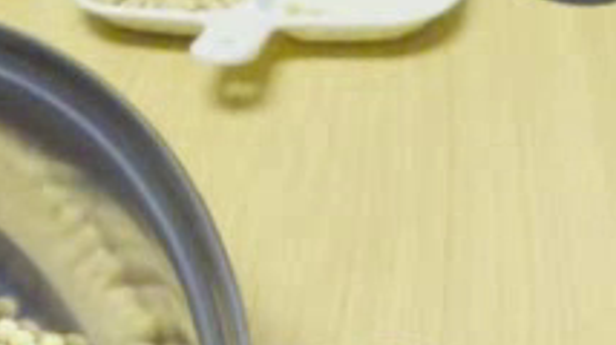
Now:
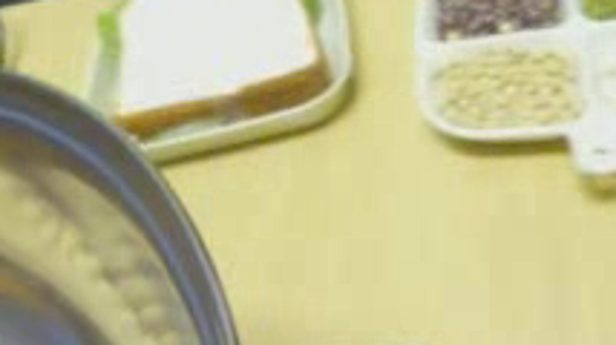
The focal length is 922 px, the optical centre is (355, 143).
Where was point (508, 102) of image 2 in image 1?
out of view
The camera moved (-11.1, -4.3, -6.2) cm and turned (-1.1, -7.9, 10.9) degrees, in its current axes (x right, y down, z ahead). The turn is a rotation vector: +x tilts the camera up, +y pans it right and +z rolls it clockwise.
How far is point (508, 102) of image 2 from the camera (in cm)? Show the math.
In image 1: out of view, so can't triangulate
Depth by eye ≈ 42.5 cm
